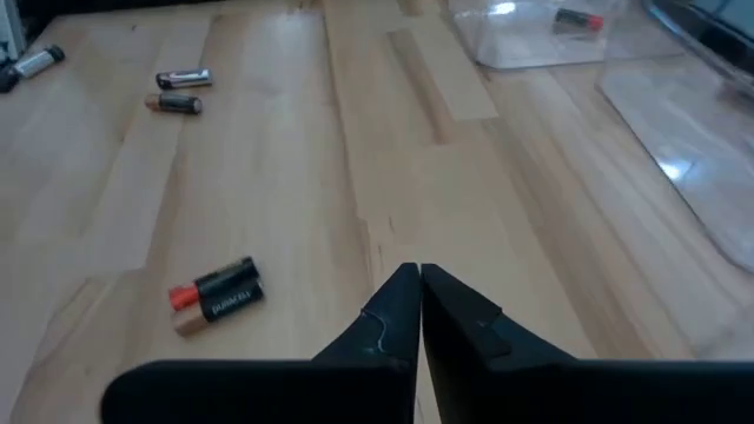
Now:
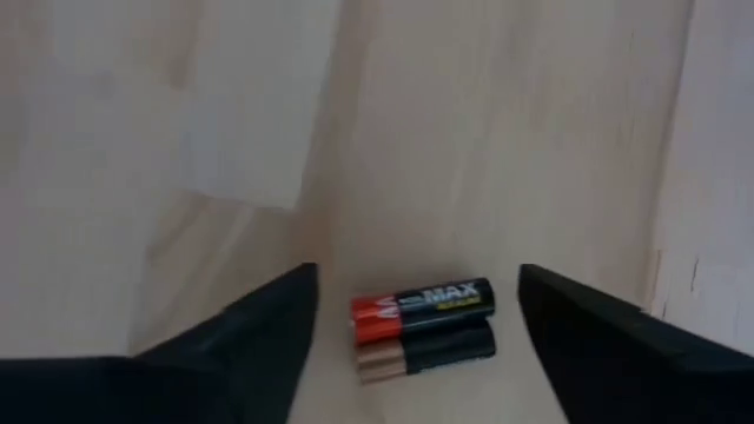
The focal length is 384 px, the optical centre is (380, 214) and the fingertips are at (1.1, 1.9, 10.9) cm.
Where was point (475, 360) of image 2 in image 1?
[251, 312]
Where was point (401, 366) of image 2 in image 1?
[201, 316]
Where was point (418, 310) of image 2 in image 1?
[207, 279]
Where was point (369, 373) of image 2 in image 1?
[184, 330]
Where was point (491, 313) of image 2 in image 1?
[253, 270]
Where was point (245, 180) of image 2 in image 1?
[115, 261]
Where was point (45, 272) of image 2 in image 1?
out of view
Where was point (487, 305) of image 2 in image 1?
[246, 263]
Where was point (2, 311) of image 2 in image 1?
out of view
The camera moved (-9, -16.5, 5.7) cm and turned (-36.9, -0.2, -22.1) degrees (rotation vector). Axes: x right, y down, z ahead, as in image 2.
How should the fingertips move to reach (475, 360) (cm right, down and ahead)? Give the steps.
Match in image 1: (251, 312)
Lens distortion: small
With the camera's turn undone = (251, 312) rotated by (36.9, 0.2, 22.1) degrees = (262, -3)
Shift in y = -3 − 360 = -363 px
Pixels from centre = -3 − 214 = -217 px
Depth = (focal length × move down − pixels from centre × move ahead) / shift = (384 × (-16.5) − (-217) × 5.7) / (-363) = (-6336 − (-1236.9)) / (-363) = -5099.1 / (-363) = 14.0 cm
Right of the camera = (x − centre x) × depth / focal length = (475 − 380) × 14.0 / 384 = 3.5 cm
Down from the camera = (y − centre y) × depth / focal length = (360 − 214) × 14.0 / 384 = 5.3 cm
Offset = (right, down, depth) − fingertips = (3.5, 5.3, 14.0) − (1.1, 1.9, 10.9) = (2.4, 3.4, 3.1) cm
Between the fingers? no
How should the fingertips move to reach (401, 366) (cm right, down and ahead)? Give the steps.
Match in image 1: (201, 316)
Lens distortion: small
With the camera's turn undone = (201, 316) rotated by (36.9, 0.2, 22.1) degrees = (208, -21)
Shift in y = -21 − 366 = -387 px
Pixels from centre = -21 − 214 = -235 px
Depth = (focal length × move down − pixels from centre × move ahead) / shift = (384 × (-16.5) − (-235) × 5.7) / (-387) = (-6336 − (-1339.5)) / (-387) = -4996.5 / (-387) = 12.9 cm
Right of the camera = (x − centre x) × depth / focal length = (401 − 380) × 12.9 / 384 = 0.7 cm
Down from the camera = (y − centre y) × depth / focal length = (366 − 214) × 12.9 / 384 = 5.1 cm
Offset = (right, down, depth) − fingertips = (0.7, 5.1, 12.9) − (1.1, 1.9, 10.9) = (-0.4, 3.2, 2.0) cm
Between the fingers? no
